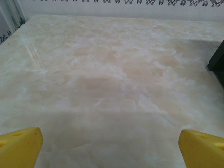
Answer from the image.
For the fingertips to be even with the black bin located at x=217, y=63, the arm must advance 0.151 m.
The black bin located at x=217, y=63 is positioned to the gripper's right.
